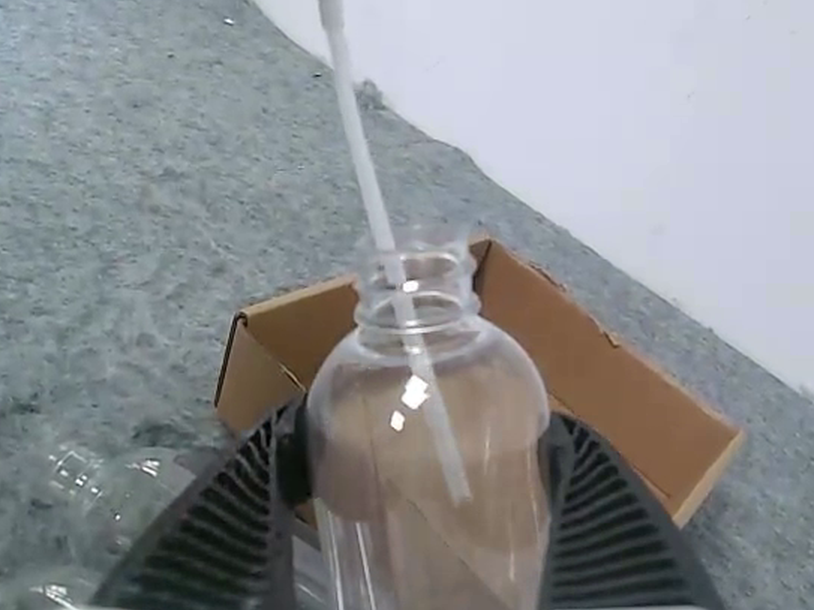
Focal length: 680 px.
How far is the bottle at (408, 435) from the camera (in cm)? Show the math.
Real size: about 4.1 cm
Edges: (309, 437), (542, 434)
Apparent size = sqrt((542 - 309)^2 + (437 - 434)^2) = 233 px
Depth = focal length * real size / apparent size = 680 * 4.1 / 233 = 12.0 cm
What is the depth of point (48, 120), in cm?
38.8
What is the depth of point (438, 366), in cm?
11.7
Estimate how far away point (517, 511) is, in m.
0.114
